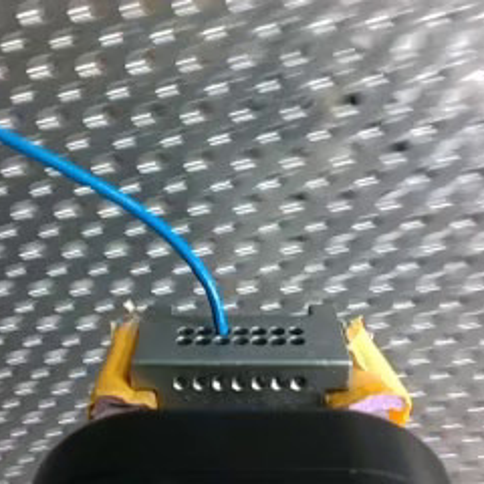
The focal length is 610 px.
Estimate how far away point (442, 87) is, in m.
0.232
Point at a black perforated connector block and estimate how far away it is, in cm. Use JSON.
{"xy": [267, 368], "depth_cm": 11.3}
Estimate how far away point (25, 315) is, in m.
0.300
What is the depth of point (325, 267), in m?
0.273
